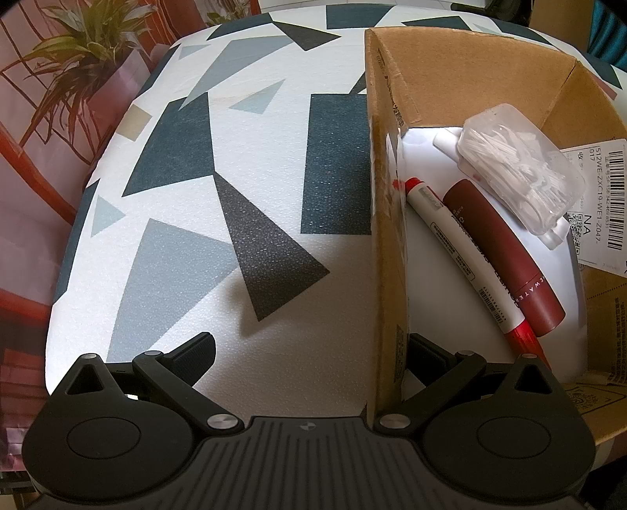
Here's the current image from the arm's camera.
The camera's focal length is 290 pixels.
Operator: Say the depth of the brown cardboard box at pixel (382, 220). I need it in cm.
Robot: ~8.7 cm
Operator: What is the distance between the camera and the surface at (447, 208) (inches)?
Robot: ~6.2 in
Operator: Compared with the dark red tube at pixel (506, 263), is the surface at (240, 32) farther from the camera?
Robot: yes
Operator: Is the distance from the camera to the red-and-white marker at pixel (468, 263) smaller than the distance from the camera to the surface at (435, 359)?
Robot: no
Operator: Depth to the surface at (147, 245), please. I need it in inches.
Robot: ~8.8 in
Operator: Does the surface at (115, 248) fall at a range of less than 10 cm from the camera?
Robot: no
